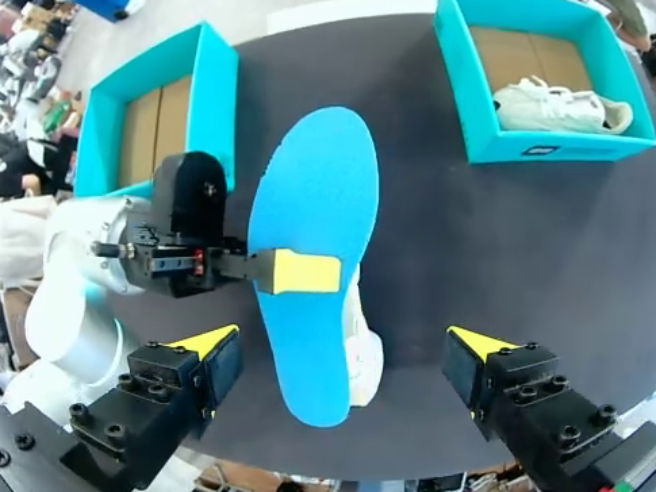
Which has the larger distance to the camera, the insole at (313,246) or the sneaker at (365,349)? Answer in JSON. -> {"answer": "sneaker"}
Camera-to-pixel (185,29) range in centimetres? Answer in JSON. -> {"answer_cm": 35.3}
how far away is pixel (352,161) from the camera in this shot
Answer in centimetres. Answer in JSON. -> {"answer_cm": 18.7}
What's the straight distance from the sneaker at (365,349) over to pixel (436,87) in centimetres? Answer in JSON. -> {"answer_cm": 44.0}
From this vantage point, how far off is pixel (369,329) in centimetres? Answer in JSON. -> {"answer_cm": 45.5}
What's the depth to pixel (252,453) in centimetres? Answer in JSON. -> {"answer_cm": 52.2}
